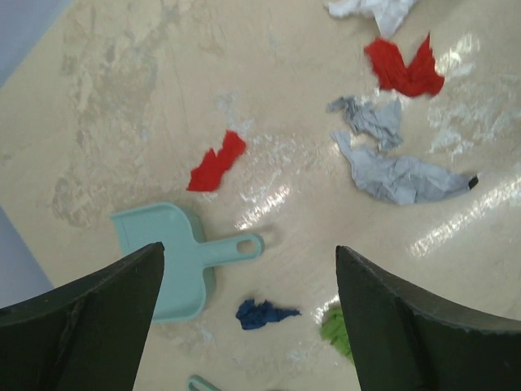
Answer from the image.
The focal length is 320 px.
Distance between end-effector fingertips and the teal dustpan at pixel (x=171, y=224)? 261 millimetres.
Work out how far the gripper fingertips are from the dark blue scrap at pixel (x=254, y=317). 235 millimetres.
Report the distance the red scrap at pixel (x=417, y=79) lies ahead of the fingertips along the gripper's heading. 209 millimetres.
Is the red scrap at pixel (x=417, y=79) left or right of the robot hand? Right.
